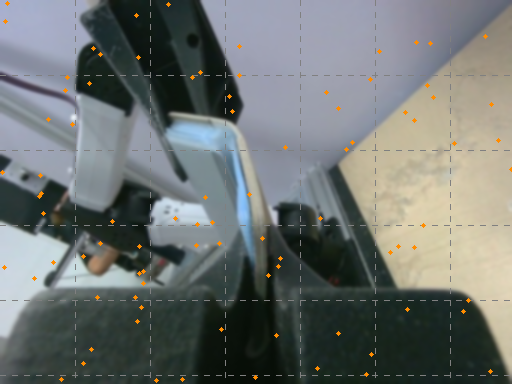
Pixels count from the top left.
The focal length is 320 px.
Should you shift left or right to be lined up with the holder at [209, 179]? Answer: left
